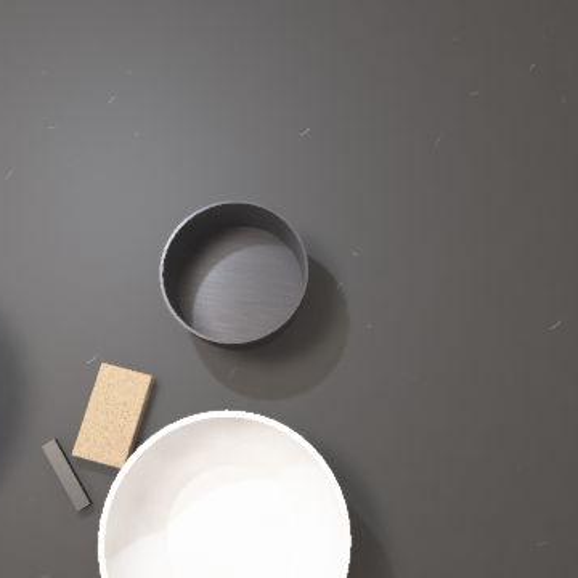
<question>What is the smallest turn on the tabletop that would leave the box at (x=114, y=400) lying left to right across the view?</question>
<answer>approximately 75°</answer>
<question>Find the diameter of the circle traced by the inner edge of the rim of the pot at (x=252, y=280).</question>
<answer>approximately 120mm</answer>
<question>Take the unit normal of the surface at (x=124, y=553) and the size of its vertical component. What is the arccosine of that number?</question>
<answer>approximately 59°</answer>
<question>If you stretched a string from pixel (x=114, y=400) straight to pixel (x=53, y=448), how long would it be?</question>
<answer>approximately 66mm</answer>
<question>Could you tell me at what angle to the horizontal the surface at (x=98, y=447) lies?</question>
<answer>approximately 0°</answer>
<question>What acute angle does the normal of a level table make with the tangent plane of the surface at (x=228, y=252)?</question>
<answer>approximately 90°</answer>
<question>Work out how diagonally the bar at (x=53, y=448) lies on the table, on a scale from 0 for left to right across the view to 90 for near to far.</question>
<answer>approximately 57°</answer>
